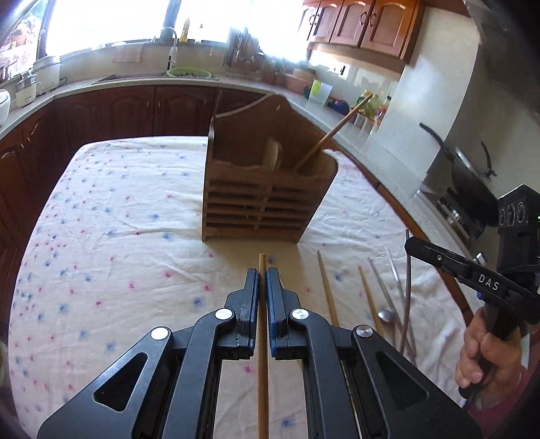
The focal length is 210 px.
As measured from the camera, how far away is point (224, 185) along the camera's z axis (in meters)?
0.22

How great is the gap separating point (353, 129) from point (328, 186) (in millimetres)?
833

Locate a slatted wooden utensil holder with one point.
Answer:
(263, 199)

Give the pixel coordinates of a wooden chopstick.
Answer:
(262, 355)

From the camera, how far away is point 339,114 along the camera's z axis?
1133mm

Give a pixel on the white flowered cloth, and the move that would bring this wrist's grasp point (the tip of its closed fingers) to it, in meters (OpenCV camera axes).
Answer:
[118,236], offset (-0.188, -0.015, 0.101)

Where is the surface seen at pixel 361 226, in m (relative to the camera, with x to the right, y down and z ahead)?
(0.207, 0.009, 0.389)

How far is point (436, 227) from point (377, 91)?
107.2cm

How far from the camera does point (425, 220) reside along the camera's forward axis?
0.41 meters

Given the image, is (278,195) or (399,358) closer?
(399,358)

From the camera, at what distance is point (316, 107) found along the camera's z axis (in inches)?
41.30

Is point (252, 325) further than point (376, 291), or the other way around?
point (376, 291)

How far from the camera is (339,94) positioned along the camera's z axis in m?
1.31

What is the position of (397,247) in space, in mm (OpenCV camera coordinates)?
(295, 54, 373)

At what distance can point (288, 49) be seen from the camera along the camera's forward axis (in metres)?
1.40

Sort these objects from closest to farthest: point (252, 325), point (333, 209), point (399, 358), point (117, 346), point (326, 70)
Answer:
1. point (399, 358)
2. point (252, 325)
3. point (117, 346)
4. point (333, 209)
5. point (326, 70)

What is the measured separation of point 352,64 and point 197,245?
1679mm

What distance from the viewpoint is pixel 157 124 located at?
105.1cm

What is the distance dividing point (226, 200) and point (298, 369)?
0.661 ft

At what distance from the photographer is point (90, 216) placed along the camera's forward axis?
9.31 inches
